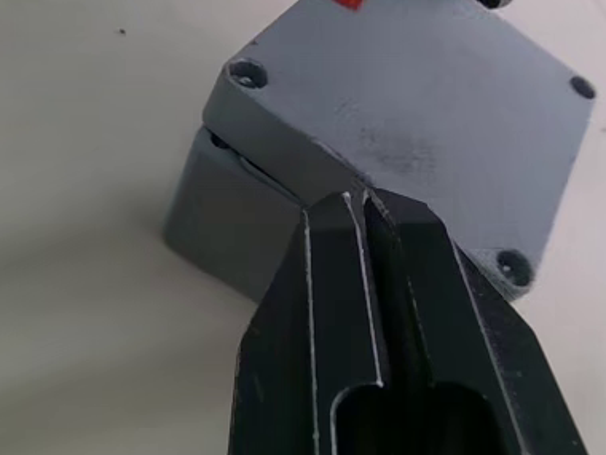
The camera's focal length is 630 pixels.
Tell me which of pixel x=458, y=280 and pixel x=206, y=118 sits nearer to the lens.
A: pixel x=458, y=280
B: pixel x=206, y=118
A

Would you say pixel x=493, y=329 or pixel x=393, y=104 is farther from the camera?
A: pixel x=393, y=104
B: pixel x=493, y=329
A

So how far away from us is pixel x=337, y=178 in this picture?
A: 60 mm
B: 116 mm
B

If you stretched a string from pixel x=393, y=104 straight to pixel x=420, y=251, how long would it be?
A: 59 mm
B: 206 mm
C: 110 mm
A

